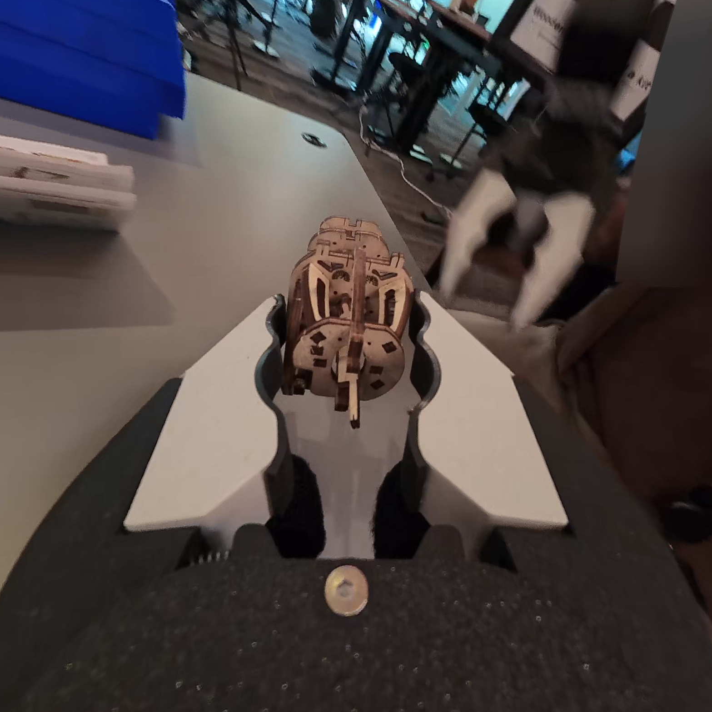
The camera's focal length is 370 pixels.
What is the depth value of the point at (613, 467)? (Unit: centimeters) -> 34.4cm
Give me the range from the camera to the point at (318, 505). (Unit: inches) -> 7.0in
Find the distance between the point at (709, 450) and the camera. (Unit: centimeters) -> 28.9cm
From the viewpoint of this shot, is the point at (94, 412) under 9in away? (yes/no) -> yes
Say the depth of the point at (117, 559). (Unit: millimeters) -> 58mm
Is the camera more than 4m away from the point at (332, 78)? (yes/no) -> no
